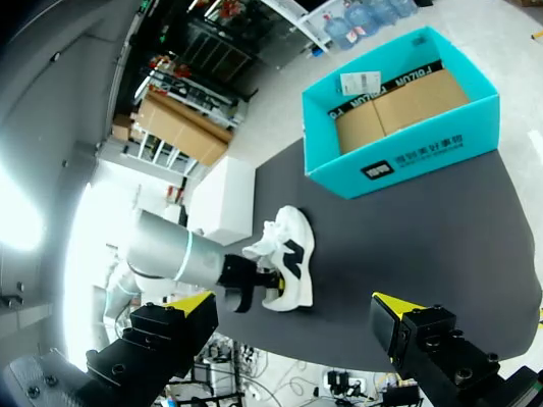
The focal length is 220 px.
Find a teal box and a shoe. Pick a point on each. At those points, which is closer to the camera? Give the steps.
Teal box: at (462, 133), depth: about 26.4 cm
Shoe: at (285, 247), depth: about 53.3 cm
Comparison: 26.4 < 53.3
Closer: teal box
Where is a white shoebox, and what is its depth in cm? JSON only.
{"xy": [224, 196], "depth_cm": 74.3}
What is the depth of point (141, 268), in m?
0.294
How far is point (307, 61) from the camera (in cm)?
241.6
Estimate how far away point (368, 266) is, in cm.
44.6
